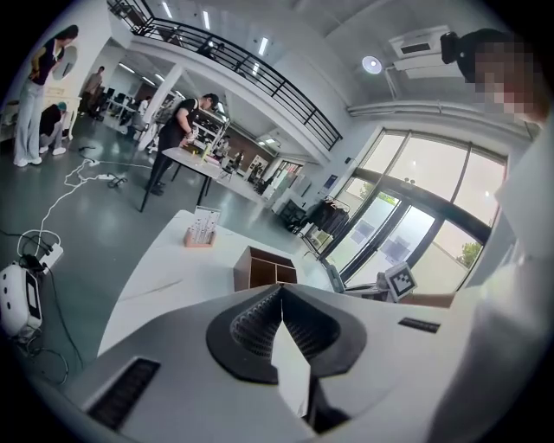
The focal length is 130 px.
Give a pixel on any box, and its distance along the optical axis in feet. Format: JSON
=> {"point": [264, 269], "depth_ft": 1.4}
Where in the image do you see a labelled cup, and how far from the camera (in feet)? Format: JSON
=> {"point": null, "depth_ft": null}
